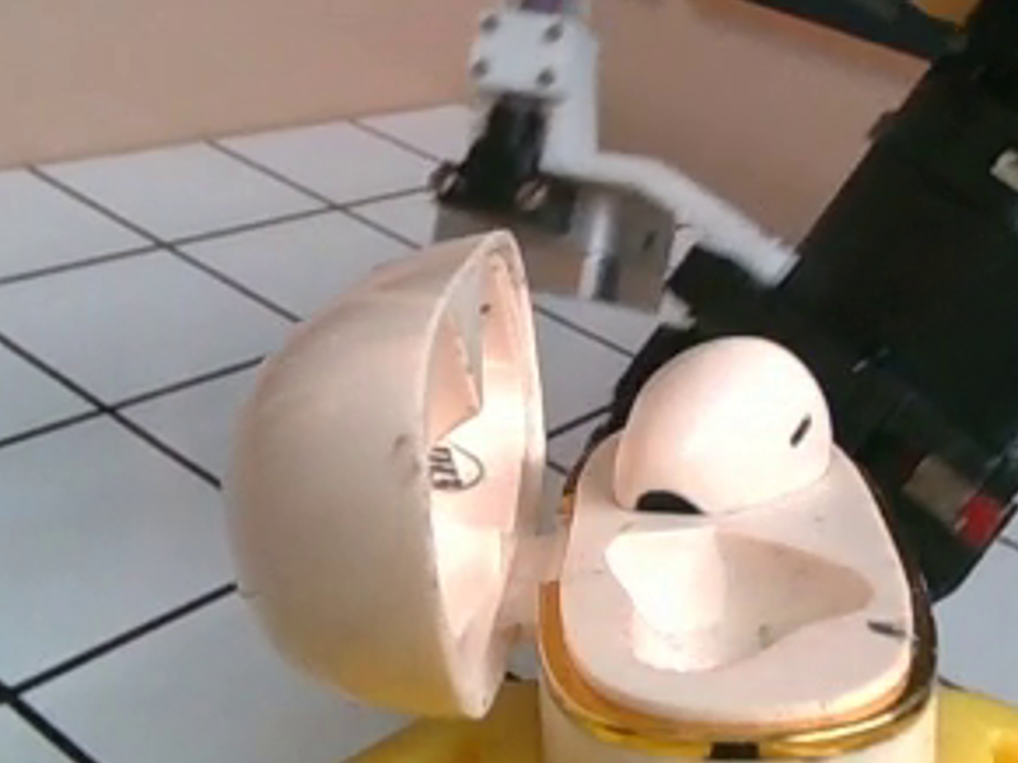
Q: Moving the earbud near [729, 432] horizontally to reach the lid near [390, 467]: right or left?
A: Left
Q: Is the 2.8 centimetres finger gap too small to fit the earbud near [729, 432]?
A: No
